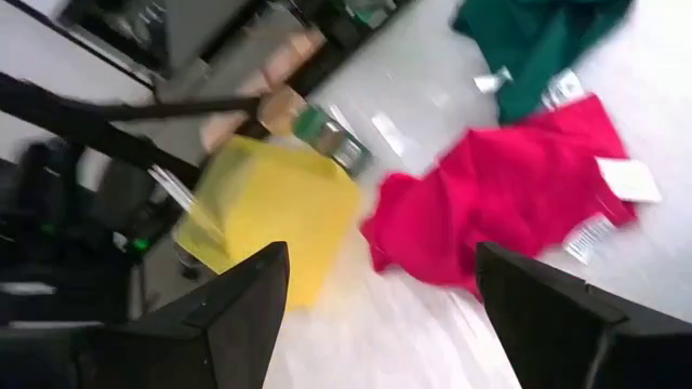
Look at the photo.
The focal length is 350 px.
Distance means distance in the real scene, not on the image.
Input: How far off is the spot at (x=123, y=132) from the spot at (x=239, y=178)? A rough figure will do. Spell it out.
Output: Eighteen centimetres.
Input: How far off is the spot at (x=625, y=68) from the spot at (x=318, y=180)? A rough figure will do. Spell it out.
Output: Thirty-seven centimetres.
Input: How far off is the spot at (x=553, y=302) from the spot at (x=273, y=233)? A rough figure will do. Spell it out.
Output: Forty-eight centimetres.
